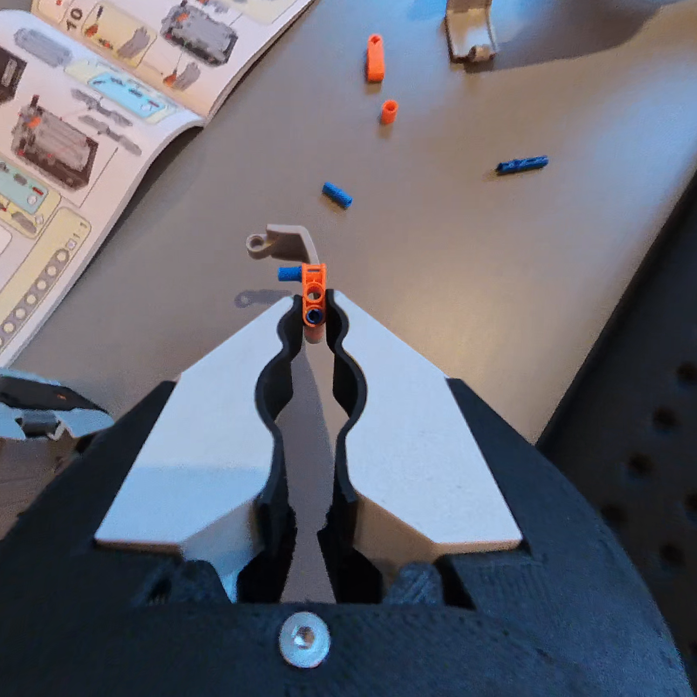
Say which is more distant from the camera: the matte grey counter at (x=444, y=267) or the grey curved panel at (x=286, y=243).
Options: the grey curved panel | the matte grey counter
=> the matte grey counter
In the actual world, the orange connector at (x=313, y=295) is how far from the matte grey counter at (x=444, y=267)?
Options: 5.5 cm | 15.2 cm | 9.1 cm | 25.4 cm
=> 9.1 cm
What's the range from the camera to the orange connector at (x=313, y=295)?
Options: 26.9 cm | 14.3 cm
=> 14.3 cm
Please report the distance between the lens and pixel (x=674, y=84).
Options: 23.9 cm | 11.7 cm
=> 23.9 cm
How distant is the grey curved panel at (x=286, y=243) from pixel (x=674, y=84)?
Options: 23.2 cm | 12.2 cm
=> 23.2 cm
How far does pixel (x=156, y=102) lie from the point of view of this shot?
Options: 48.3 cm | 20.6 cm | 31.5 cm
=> 20.6 cm
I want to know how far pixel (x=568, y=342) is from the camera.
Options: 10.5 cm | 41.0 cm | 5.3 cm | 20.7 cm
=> 20.7 cm
